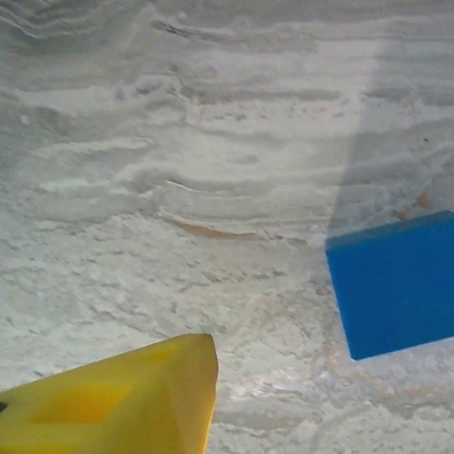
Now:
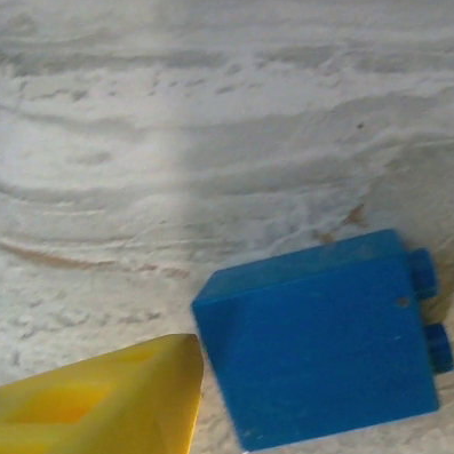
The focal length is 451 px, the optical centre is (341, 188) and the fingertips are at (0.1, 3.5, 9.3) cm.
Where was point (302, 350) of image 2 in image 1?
[395, 285]
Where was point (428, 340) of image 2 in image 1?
out of view
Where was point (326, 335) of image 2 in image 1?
[412, 274]
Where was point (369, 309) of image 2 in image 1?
[441, 255]
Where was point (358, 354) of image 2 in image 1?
[432, 288]
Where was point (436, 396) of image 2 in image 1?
out of view
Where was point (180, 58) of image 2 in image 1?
[309, 94]
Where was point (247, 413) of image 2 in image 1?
[355, 331]
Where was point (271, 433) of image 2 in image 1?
[370, 346]
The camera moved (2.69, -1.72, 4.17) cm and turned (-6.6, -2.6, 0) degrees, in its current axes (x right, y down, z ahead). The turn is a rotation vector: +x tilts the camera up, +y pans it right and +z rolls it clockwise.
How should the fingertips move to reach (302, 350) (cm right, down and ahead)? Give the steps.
Same point in image 1: (395, 285)
Lens distortion: small
Corrected for the turn = (395, 285) rotated by (6.6, 2.6, 0) degrees = (415, 232)
Shift in y = 232 - 350 = -118 px
Pixels from centre = 232 - 188 = 44 px
Depth = (focal length * move down - pixels from centre * move ahead) / shift = (451 * (-1.72) - 44 * 4.17) / (-118) = (-775.72 - 183.48) / (-118) = -959.2 / (-118) = 8.1 cm
Right of the camera = (x - centre x) * depth / focal length = (302 - 341) * 8.1 / 451 = -0.7 cm
Down from the camera = (y - centre y) * depth / focal length = (350 - 188) * 8.1 / 451 = 2.9 cm
Offset = (right, down, depth) - fingertips = (-0.7, 2.9, 8.1) - (0.1, 3.5, 9.3) = (-0.8, -0.6, -1.2) cm
Between the fingers? maybe
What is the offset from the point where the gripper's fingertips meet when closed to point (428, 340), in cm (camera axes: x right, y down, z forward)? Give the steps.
Same point in image 1: out of view, so can't triangulate
Estimated depth ~ 8.4 cm
Right of the camera = (x - centre x) * depth / focal length = (428 - 341) * 8.4 / 451 = 1.6 cm
Down from the camera = (y - centre y) * depth / focal length = (340 - 188) * 8.4 / 451 = 2.8 cm
Offset = (right, down, depth) - fingertips = (1.6, 2.8, 8.4) - (0.1, 3.5, 9.3) = (1.5, -0.7, -0.9) cm
Between the fingers? yes
